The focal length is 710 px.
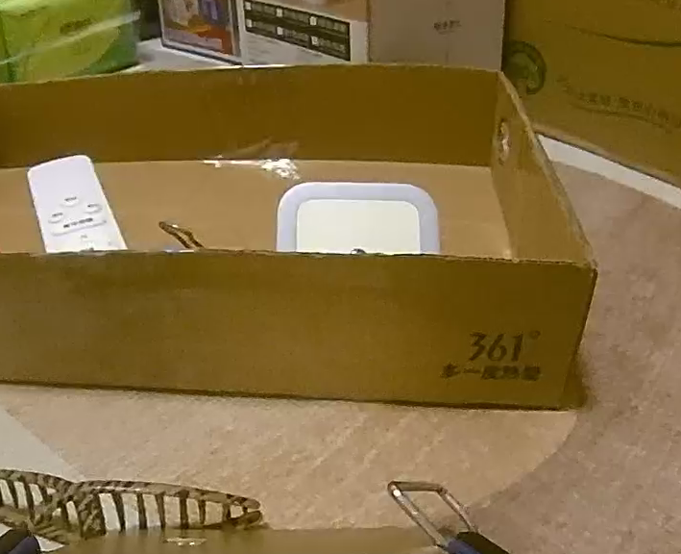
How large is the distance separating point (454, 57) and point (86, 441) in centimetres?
33.2

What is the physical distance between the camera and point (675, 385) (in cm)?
28.0

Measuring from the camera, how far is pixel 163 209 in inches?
15.43

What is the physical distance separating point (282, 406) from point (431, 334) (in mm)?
62

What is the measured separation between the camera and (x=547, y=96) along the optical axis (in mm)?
481

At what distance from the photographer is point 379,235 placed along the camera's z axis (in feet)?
0.917

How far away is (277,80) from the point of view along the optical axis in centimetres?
41.0

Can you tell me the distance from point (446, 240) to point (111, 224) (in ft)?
0.553

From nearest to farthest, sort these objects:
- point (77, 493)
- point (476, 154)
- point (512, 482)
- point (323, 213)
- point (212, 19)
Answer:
point (77, 493) < point (512, 482) < point (323, 213) < point (476, 154) < point (212, 19)

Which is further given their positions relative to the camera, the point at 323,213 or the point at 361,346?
the point at 323,213

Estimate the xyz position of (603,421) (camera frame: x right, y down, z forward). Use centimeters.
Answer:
(10.3, 5.3, 26.2)

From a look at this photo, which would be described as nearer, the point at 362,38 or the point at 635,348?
the point at 635,348

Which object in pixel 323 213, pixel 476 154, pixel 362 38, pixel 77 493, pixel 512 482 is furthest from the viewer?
pixel 476 154

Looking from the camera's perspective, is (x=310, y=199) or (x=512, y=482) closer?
(x=512, y=482)

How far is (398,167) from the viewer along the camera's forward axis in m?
0.431

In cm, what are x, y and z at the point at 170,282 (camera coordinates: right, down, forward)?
(-5.7, 0.1, 23.7)

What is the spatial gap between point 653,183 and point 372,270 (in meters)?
0.291

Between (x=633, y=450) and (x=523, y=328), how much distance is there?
0.066m

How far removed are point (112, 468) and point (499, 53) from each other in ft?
1.251

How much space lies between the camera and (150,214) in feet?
1.268

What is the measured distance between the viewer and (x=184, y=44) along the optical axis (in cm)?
65.9

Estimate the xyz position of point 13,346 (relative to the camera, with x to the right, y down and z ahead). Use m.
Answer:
(-0.126, 0.025, 0.258)

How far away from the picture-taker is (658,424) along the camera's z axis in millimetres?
261
